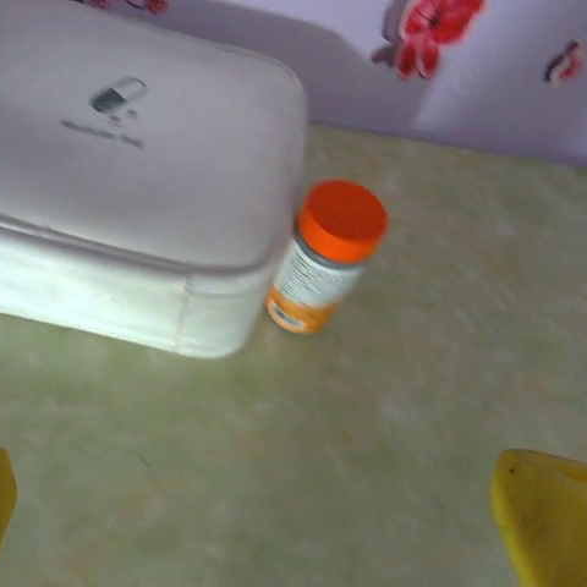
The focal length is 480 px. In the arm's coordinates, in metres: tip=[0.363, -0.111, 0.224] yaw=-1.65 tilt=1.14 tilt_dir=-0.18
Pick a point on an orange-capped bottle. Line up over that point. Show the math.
Orange-capped bottle: at (344, 219)
Where the gripper would land: (167, 563)
Offset right in the image ≈ 0.074 m
Offset up in the image ≈ 0.168 m
Image right, in the arm's axes = (cos(yaw), sin(yaw)) = (cos(-1.65), sin(-1.65)) = (-0.079, -0.997)
Image up, in the arm's axes = (-sin(yaw), cos(yaw)) = (0.997, -0.079)
Move = offset right × image right + offset up × image up = 0.074 × (-0.079, -0.997) + 0.168 × (0.997, -0.079) = (0.162, -0.087) m
Target = tip + move = (0.363, -0.111) + (0.162, -0.087) = (0.525, -0.198) m
Distance to move = √(0.162² + (-0.087)²) = 0.184 m
Lined up before the move (within 0.02 m)? 0.184 ≥ 0.02, so no
